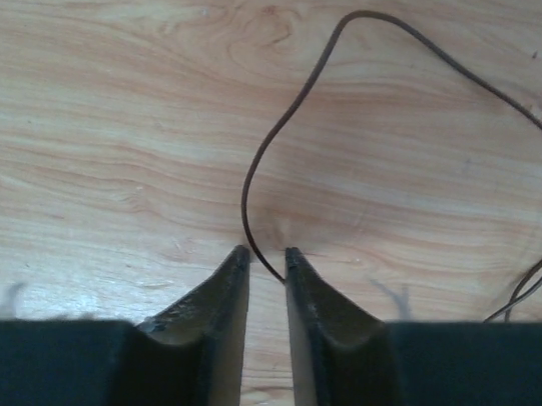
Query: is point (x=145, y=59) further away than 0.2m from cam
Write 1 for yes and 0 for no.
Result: 0
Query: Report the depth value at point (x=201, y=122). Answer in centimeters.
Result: 13.5cm
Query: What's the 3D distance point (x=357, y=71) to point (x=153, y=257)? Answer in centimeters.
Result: 10.2cm
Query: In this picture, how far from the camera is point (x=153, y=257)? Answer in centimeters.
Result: 15.3cm
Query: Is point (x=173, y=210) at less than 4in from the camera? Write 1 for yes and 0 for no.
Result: 0
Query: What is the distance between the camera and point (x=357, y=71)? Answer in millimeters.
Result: 130mm
